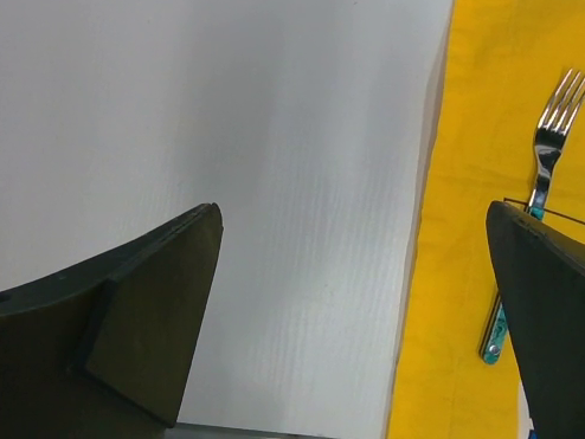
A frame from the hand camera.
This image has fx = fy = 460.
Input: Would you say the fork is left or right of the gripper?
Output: Right
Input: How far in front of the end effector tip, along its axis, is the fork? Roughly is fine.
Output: 150 millimetres
